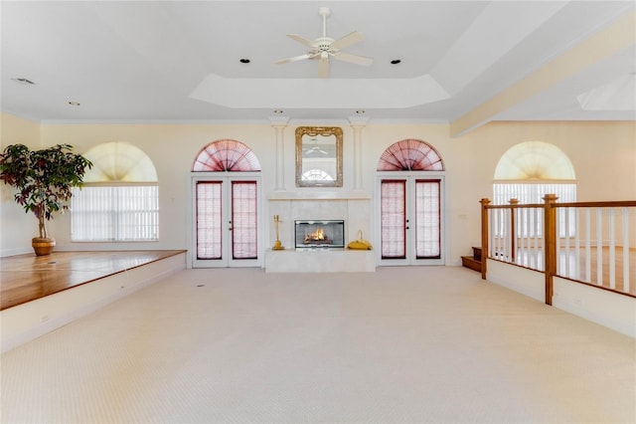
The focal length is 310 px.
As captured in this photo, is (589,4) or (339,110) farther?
(339,110)

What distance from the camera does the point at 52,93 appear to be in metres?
5.33

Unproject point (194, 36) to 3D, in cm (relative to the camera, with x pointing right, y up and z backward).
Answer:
(-169, 239, -423)

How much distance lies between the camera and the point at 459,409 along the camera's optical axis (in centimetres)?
198

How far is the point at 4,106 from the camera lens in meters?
5.94

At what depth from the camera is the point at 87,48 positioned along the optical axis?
3.98 metres

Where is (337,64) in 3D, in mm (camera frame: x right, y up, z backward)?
(321, 2446, -5145)

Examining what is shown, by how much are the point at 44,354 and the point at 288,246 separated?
4.44m

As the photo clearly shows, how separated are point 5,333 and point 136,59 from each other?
3.52 metres

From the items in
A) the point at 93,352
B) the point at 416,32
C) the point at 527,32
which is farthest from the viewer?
the point at 416,32

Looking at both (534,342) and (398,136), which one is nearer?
(534,342)

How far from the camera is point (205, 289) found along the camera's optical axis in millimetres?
5027

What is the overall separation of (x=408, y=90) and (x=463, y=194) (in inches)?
107

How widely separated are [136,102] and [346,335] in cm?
559

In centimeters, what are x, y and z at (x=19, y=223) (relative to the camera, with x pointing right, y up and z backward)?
(-619, -24, -644)

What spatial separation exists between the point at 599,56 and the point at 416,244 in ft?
14.6

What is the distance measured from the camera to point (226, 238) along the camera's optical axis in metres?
6.93

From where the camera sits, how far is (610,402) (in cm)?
203

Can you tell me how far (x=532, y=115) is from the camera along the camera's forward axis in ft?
19.2

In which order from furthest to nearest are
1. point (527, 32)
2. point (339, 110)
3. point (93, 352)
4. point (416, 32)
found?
point (339, 110) → point (416, 32) → point (527, 32) → point (93, 352)

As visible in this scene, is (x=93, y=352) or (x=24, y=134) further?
(x=24, y=134)

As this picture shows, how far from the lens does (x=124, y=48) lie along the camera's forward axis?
13.1ft

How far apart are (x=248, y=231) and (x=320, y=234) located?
1.61 meters
